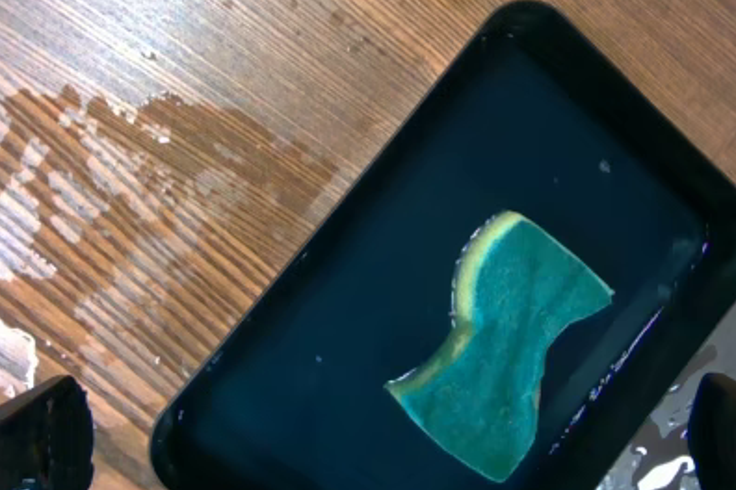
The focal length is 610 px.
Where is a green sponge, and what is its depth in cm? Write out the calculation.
Location: (528, 288)
Edge pixels: (440, 446), (557, 244)
Apparent size = sqrt((557 - 440)^2 + (446 - 244)^2) = 233 px
Actual size ≈ 11.0 cm
Distance = focal length * actual size / apparent size = 610 * 11.0 / 233 = 28.8 cm
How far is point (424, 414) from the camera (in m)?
0.278
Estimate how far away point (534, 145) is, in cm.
31.1
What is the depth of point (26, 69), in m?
0.269
